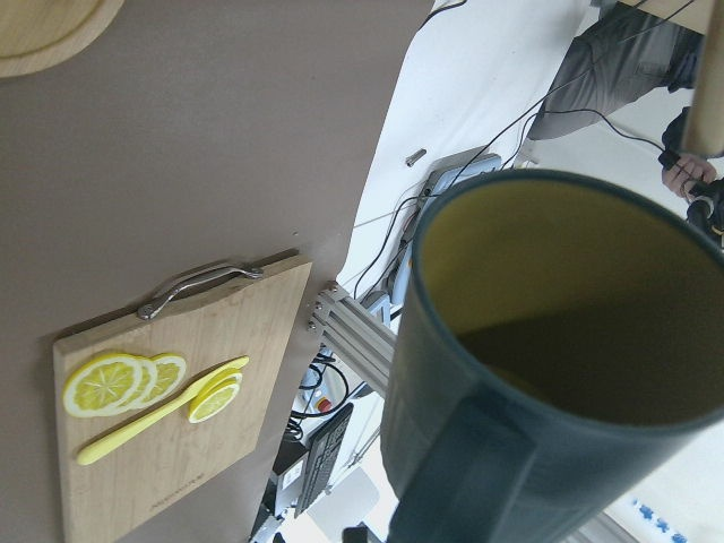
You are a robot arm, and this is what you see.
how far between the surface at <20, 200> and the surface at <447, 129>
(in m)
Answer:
0.68
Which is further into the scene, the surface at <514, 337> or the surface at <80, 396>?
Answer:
surface at <80, 396>
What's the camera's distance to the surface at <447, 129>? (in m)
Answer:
0.85
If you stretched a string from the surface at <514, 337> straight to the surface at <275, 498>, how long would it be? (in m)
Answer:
1.08
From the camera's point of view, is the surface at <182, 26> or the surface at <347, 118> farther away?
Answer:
surface at <347, 118>
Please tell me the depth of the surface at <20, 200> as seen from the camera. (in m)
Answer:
0.29
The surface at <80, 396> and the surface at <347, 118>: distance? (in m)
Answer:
0.30
